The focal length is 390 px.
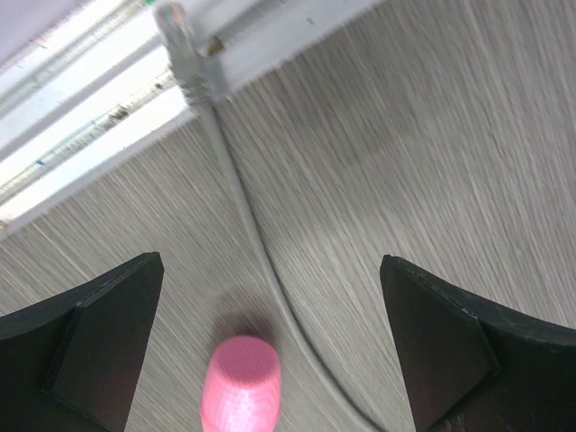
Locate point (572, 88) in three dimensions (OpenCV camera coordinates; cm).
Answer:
(12.5, -5.6, 17.2)

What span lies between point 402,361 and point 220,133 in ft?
0.395

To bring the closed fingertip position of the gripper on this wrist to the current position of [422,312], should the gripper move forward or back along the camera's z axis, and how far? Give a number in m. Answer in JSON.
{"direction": "back", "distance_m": 0.040}

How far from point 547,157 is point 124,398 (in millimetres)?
202

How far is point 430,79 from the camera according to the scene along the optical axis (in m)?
0.170

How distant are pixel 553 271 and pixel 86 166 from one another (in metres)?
0.251

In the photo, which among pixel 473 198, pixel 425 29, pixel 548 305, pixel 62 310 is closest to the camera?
pixel 62 310

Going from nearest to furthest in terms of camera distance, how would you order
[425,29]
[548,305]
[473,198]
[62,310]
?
1. [62,310]
2. [425,29]
3. [473,198]
4. [548,305]

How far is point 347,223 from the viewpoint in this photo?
0.650 feet

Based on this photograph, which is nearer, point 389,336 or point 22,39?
point 22,39

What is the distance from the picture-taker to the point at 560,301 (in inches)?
8.62

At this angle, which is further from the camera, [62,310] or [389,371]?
[389,371]

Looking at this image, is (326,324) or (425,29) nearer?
(425,29)

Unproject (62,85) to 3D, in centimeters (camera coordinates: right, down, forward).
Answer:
(-11.1, -6.4, 18.6)

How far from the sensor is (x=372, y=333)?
8.94 inches

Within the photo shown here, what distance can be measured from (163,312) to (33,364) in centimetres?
15.3

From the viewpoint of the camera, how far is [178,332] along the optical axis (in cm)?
22.6

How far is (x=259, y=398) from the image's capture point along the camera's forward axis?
0.193 m

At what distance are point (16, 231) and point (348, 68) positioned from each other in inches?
7.31

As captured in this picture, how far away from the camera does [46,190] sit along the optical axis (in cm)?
20.0

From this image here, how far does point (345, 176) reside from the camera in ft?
0.617

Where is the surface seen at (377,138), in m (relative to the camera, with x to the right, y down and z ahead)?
(0.041, -0.036, 0.180)

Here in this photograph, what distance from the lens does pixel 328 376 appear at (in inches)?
9.47

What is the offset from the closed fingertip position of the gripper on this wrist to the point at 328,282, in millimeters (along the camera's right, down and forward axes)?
(29, 17, 63)

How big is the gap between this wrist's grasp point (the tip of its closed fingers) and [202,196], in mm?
62

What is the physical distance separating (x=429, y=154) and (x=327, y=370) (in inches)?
5.58

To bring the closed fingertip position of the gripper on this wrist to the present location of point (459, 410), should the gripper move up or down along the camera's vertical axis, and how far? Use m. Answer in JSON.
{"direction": "down", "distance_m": 0.026}
